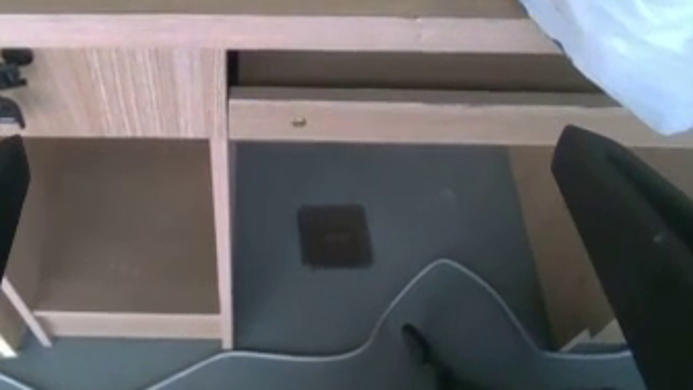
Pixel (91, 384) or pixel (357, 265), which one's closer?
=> Pixel (91, 384).
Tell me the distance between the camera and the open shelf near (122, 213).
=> 103.6 cm.
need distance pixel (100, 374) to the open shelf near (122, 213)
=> 24.9 cm.
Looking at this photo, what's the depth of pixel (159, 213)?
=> 104.6 cm.
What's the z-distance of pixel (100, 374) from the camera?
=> 102.7 cm.
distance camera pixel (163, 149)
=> 110.8 cm.
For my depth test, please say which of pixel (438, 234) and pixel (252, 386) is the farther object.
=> Pixel (438, 234).
